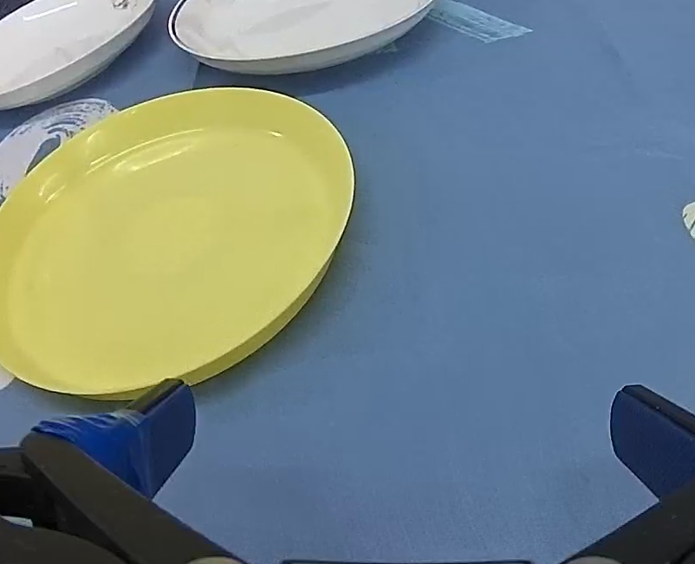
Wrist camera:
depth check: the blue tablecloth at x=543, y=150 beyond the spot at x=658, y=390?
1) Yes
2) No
1
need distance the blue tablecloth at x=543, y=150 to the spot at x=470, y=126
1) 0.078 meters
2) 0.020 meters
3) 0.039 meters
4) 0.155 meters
3
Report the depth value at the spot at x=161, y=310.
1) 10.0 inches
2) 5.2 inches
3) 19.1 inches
1
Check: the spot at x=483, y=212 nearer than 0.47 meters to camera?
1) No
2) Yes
2
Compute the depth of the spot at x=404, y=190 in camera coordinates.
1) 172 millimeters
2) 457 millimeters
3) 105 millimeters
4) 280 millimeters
4
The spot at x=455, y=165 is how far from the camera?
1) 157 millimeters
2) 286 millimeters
2
